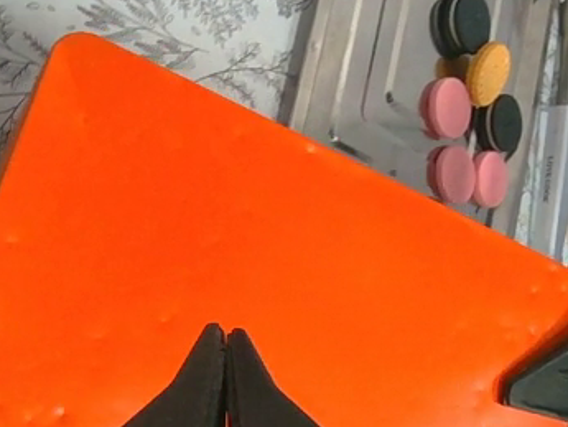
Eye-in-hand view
**Question:** Estimate, in the real 3D scene, the distance from pixel (139, 422) to pixel (93, 264). Tell me briefly.
**Answer:** About 0.179 m.

**Question:** Pixel (139, 422) or pixel (437, 411), which one's closer? Tell me briefly.
**Answer:** That would be pixel (139, 422).

**Question:** camera to pixel (417, 140) distance pls
Tell me briefly.
**Answer:** The camera is 0.520 m from pixel (417, 140).

**Question:** How far back from the lens is pixel (425, 328)? Tell me briefly.
**Answer:** I'd say 0.339 m.

